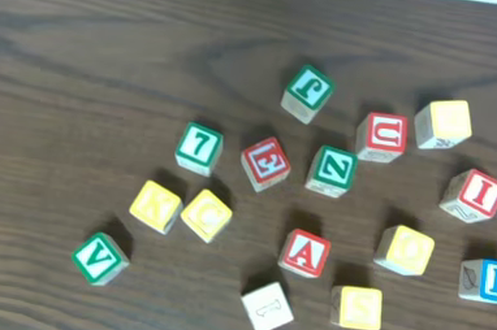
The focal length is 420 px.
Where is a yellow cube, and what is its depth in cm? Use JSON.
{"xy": [206, 216], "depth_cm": 32.7}
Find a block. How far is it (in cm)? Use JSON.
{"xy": [405, 248], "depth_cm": 32.0}
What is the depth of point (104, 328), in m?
0.35
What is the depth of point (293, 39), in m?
0.38
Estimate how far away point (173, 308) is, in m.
0.35
